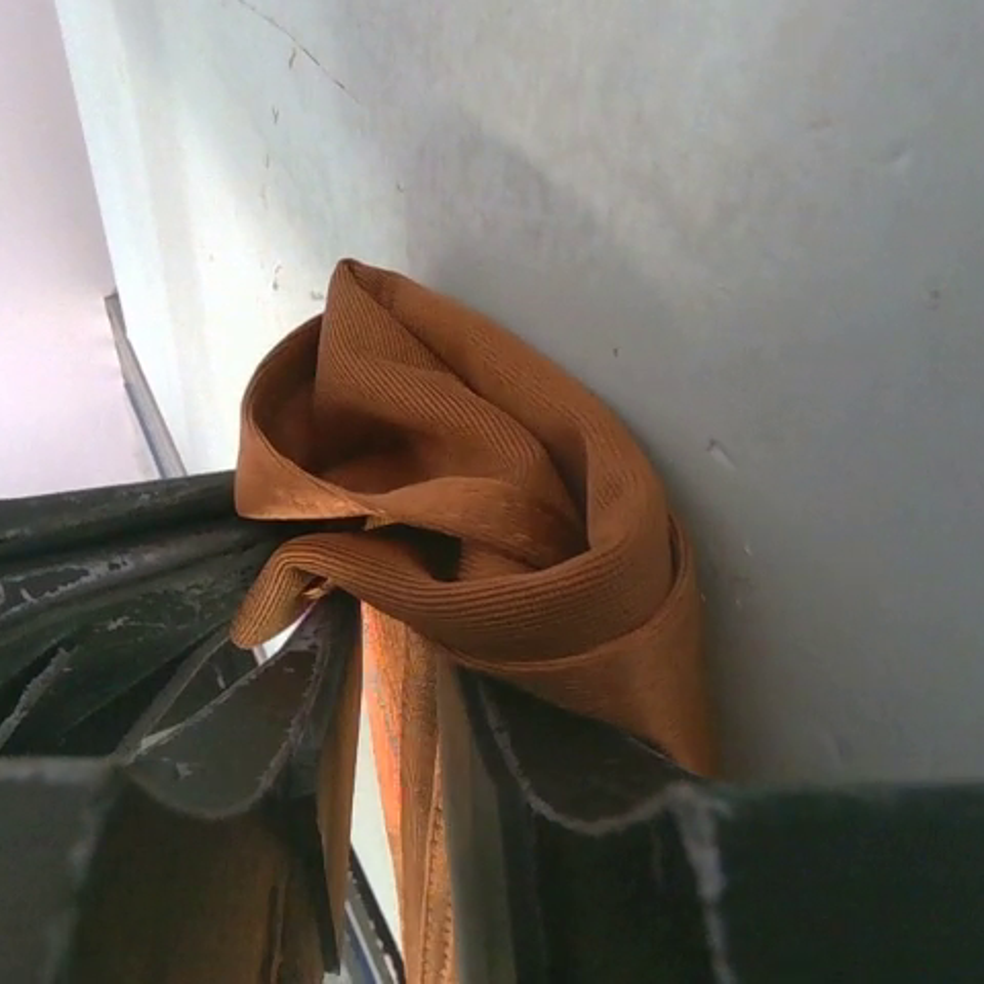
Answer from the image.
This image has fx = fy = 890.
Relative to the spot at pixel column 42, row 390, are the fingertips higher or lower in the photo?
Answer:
lower
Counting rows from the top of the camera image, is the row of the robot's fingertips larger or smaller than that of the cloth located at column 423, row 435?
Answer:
larger
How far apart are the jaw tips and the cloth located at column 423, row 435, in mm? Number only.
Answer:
41
